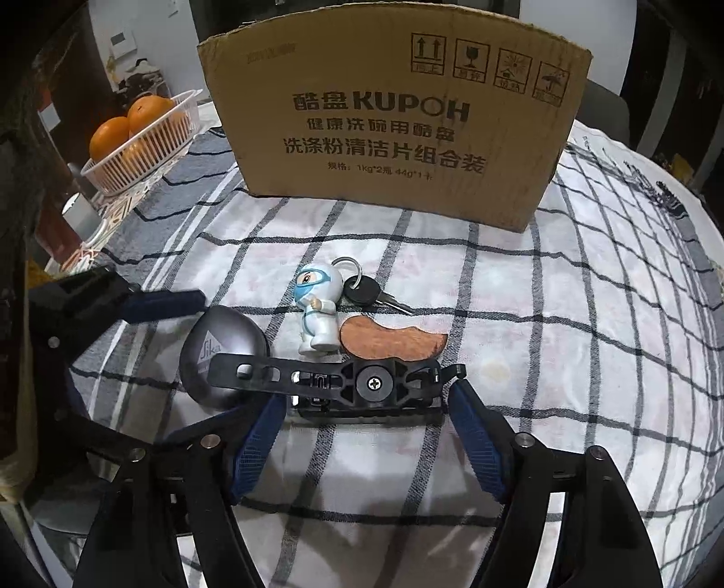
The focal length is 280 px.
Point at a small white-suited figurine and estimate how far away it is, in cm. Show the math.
Location: (317, 282)
Edge pixels: (318, 263), (318, 354)
Size in pixels = 354 − 263 = 91 px
Physical size ≈ 4.8 cm
Depth = focal length × physical size ÷ size in pixels = 280 × 4.8 ÷ 91 = 14.8 cm
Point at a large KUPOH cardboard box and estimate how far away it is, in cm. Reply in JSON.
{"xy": [438, 109], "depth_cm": 11.8}
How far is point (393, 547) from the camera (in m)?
0.096
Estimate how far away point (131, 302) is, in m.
0.110
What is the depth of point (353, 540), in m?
0.099
